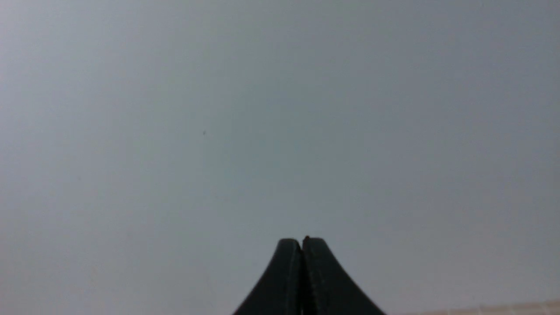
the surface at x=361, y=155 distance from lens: 601mm
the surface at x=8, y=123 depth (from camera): 641mm
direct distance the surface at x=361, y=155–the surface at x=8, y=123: 564mm
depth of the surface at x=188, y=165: 633mm
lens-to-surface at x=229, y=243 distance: 680mm
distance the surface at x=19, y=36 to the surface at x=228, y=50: 315mm
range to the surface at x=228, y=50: 567mm
